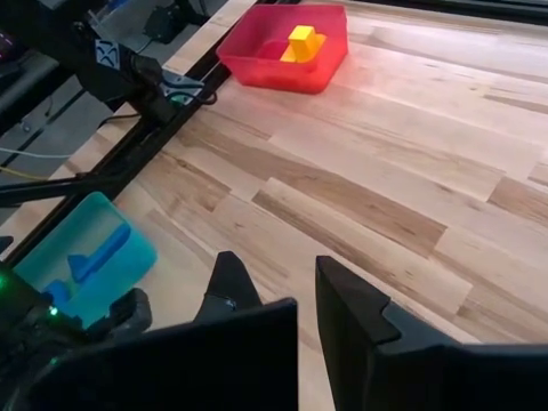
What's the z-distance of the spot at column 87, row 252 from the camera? 0.541 m
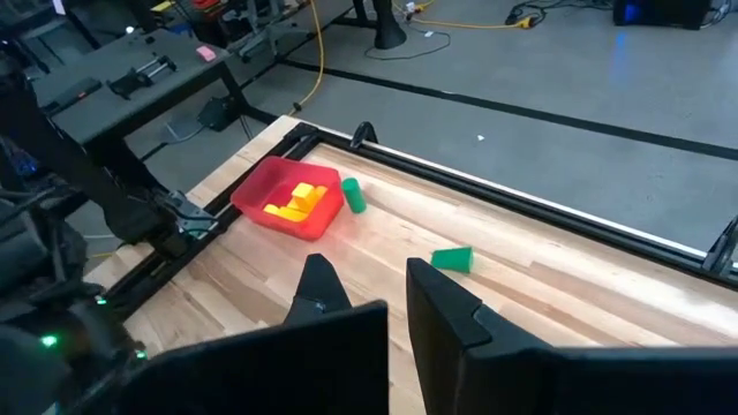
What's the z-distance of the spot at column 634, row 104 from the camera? 1.903 m
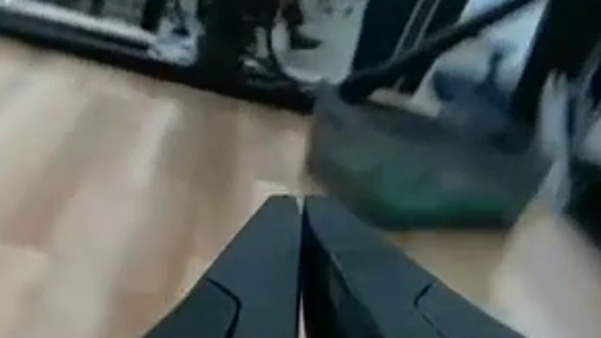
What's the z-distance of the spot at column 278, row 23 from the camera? 0.755 m
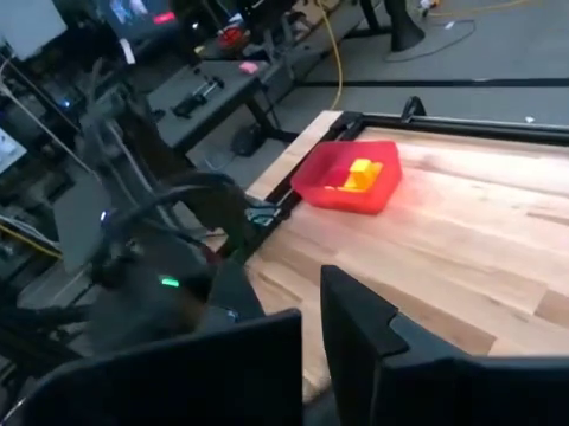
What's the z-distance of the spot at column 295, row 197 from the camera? 0.812 m
